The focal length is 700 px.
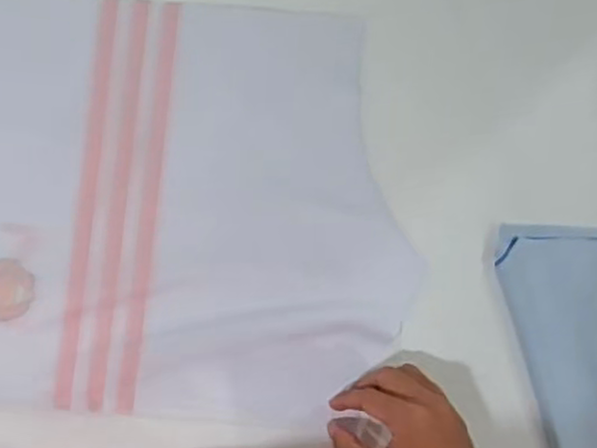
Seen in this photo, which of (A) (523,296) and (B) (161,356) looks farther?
(A) (523,296)

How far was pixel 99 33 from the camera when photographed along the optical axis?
57.7 cm

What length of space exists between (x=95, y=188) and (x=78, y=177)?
16 millimetres

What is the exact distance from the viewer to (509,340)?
0.648 meters

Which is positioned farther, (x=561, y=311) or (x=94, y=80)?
(x=561, y=311)

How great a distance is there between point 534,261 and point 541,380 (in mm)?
104

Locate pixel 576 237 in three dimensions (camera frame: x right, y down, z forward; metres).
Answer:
(0.241, 0.018, 0.668)

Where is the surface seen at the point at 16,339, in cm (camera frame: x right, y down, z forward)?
(-22.4, 9.1, 51.9)

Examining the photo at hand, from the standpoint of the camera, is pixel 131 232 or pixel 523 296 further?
pixel 523 296

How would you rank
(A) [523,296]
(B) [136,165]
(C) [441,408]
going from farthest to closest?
(A) [523,296] > (B) [136,165] > (C) [441,408]

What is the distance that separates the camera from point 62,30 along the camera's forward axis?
1.864 ft

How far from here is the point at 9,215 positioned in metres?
0.533

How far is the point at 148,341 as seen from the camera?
0.545 m

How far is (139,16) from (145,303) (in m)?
0.234

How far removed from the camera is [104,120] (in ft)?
1.865

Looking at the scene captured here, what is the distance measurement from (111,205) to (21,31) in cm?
15.3

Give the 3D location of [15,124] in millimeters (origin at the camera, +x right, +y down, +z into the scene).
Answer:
(-228, -79, 548)

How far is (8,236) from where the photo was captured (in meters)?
0.529

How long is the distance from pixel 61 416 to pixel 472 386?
0.348m

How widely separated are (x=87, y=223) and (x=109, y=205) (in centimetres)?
2.3

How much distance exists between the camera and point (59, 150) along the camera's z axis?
555 mm

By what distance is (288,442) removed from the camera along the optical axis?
1.845ft

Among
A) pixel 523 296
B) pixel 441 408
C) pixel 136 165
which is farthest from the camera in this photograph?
pixel 523 296
